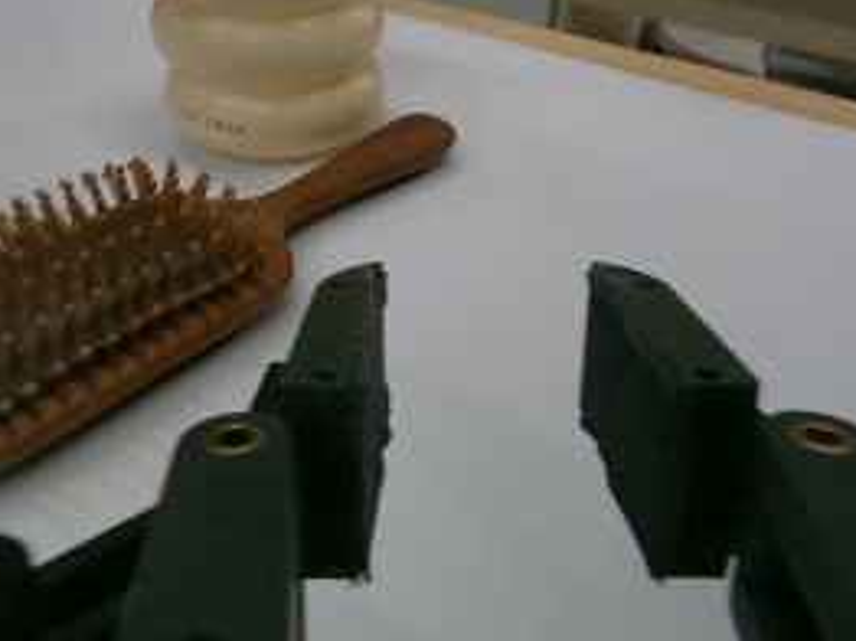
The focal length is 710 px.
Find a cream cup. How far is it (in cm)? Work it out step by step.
Pixel: (263, 125)
Edge pixels: (175, 119), (377, 106)
Apparent size = √((377 − 175)² + (119 − 106)²) = 202 px
True size ≈ 9.2 cm
Depth = focal length × true size ÷ apparent size = 710 × 9.2 ÷ 202 = 32.3 cm
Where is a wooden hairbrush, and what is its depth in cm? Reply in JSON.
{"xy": [11, 322], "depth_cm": 19.2}
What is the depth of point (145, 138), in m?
0.340
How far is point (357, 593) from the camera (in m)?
0.166
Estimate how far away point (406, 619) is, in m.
0.162
